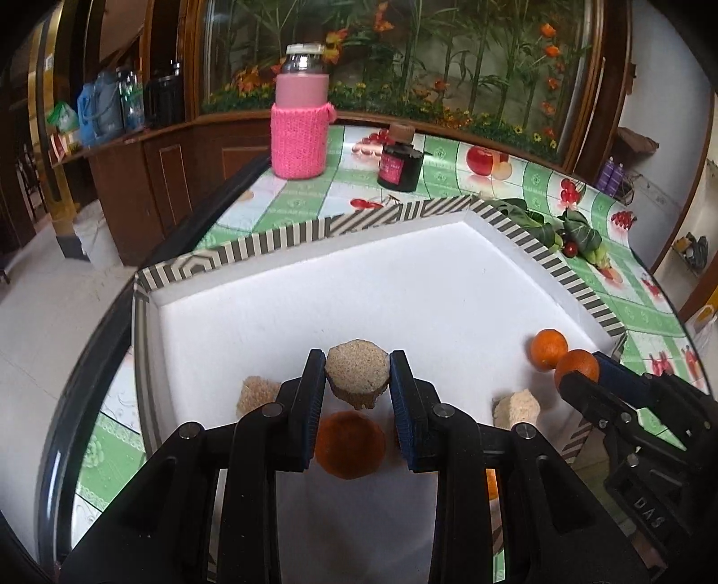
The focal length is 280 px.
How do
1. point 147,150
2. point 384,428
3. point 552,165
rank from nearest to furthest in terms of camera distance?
point 384,428, point 147,150, point 552,165

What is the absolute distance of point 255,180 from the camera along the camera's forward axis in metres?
0.334

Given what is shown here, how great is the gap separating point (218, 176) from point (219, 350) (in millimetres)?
1204

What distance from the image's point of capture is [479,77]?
0.848 metres

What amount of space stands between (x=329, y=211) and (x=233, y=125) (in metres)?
0.985

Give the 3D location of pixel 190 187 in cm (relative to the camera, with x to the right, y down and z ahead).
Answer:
(-77.4, -49.7, 106.5)

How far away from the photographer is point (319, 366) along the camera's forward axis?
10.9cm

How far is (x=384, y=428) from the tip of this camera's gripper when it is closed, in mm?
40

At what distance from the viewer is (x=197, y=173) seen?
3.401 ft

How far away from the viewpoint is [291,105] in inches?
10.88

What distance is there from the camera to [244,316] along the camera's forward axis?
0.175 metres

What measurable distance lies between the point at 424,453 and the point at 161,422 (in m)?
0.122

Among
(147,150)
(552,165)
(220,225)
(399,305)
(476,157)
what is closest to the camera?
(399,305)

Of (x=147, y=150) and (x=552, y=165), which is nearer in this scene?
(x=147, y=150)

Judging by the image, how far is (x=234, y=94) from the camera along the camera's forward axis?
0.865m

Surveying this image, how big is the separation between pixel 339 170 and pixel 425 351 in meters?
0.320

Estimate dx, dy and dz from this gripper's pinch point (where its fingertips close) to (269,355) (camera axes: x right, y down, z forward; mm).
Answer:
(-51, 2, 27)

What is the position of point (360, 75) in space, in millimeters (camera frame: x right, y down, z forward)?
(20, -891, 874)

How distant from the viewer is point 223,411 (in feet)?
0.419

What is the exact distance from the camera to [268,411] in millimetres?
78

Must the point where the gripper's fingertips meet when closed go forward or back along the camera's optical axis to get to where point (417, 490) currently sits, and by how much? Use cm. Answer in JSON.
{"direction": "back", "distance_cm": 2.1}

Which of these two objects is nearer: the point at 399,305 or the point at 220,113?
the point at 399,305

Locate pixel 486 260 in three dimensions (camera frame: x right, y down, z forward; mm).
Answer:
(131, -33, 254)

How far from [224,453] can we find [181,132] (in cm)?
129.3

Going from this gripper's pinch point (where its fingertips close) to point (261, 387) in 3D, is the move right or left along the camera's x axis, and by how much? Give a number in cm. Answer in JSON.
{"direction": "left", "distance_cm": 4.5}

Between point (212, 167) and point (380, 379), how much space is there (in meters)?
1.273

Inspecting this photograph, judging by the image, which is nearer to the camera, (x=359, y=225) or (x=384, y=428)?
(x=384, y=428)
